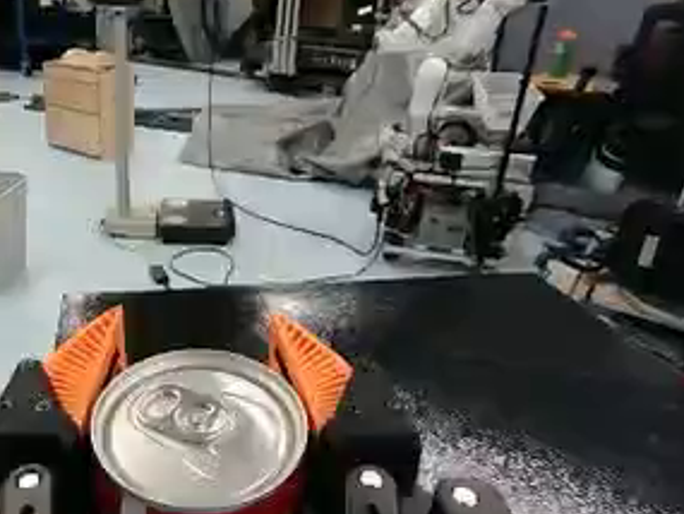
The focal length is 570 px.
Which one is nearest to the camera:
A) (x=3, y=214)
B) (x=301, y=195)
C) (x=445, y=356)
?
(x=445, y=356)

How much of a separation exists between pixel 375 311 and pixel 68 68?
323.8cm

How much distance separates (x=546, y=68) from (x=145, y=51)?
19.050 ft

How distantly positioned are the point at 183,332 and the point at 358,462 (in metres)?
0.33

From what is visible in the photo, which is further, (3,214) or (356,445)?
(3,214)

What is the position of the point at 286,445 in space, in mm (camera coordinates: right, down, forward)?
(-13, 42, 130)

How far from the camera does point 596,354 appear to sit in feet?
1.70

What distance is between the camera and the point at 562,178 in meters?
3.06

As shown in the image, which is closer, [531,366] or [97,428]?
[97,428]

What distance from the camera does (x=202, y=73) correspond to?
22.306 ft

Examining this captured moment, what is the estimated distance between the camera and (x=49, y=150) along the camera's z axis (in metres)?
3.51

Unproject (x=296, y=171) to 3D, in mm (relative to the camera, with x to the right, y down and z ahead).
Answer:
(-279, -511, 3487)

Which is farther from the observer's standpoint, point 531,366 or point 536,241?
point 536,241

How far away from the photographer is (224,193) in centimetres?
309.1

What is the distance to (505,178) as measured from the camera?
2.43 m

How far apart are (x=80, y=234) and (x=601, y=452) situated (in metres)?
2.44

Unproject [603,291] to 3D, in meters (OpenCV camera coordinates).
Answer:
(0.655, 0.089, 1.682)

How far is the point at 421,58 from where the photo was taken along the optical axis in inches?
96.71

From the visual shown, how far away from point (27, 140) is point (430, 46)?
2.82 meters

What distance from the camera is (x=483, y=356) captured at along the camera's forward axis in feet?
1.63

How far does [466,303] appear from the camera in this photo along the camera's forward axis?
1.864ft

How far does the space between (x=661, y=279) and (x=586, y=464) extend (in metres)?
1.35

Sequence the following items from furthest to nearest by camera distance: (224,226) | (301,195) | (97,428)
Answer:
(301,195) > (224,226) > (97,428)
